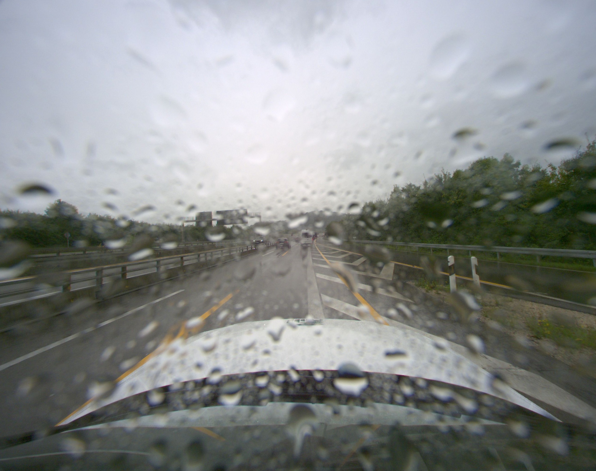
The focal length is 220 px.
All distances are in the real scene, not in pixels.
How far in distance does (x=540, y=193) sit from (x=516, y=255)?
4.13 metres

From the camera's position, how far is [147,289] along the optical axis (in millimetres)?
7304

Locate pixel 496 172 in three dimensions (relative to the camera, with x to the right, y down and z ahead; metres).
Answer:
(17.48, -5.51, 20.07)

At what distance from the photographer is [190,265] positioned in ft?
32.1

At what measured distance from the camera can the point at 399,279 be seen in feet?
25.4

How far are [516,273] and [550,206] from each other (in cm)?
526

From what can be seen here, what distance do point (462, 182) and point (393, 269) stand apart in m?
16.2

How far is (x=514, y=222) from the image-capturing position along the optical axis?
50.8 feet

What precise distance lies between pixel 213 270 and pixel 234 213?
56.0 metres

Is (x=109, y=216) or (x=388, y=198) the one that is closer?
(x=388, y=198)

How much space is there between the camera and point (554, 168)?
13813 mm

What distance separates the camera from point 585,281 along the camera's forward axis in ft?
30.7

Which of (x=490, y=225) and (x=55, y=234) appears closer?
(x=490, y=225)

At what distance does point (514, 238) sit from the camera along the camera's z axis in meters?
15.8

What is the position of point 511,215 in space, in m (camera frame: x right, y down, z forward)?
(14.94, -1.29, 15.94)

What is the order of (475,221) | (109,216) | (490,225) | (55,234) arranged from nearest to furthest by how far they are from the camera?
1. (490,225)
2. (475,221)
3. (55,234)
4. (109,216)

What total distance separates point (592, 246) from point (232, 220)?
64767mm

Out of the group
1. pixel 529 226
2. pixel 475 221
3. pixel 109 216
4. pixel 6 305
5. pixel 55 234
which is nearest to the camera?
pixel 6 305

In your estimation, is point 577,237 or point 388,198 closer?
point 577,237

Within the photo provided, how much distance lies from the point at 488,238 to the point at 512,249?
547cm

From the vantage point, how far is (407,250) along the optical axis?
75.0ft

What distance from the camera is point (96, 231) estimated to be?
4050 cm

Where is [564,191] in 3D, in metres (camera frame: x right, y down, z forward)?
(14.62, -2.33, 12.41)
